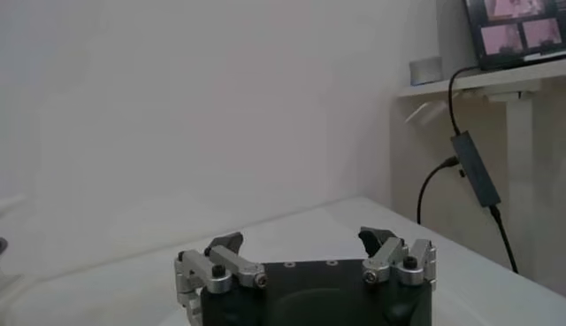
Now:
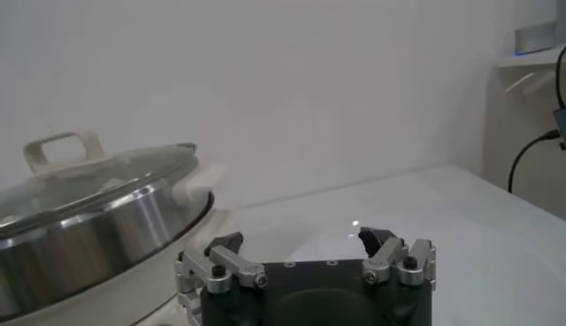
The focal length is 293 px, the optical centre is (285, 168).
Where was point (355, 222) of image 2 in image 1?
hidden
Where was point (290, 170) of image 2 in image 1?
[180, 209]
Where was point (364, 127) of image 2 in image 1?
[268, 156]
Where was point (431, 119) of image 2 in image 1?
[338, 148]
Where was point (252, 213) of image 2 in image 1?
[125, 269]
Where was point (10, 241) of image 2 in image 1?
out of view
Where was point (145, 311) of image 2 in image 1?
out of view
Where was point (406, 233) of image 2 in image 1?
hidden
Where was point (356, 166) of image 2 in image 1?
[261, 202]
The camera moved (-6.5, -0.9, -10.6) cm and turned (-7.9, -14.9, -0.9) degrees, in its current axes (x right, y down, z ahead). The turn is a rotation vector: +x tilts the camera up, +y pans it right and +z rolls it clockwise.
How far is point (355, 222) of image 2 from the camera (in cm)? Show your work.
Same point in image 1: hidden, so can't triangulate
Depth ≈ 54.0 cm
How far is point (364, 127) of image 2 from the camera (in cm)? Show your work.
Same point in image 1: (268, 156)
Lens distortion: small
With the camera's turn undone = (268, 156) rotated by (7.9, 14.9, 0.9) degrees = (346, 115)
Parallax in x = 346 - 364 = -18 px
Pixels from centre = 346 - 285 = 61 px
Depth = (focal length × move right - pixels from centre × move ahead) / parallax = (293 × (-6.5) - 61 × (-10.6)) / (-18) = (-1904.5 - (-646.6)) / (-18) = -1257.9 / (-18) = 69.9 cm
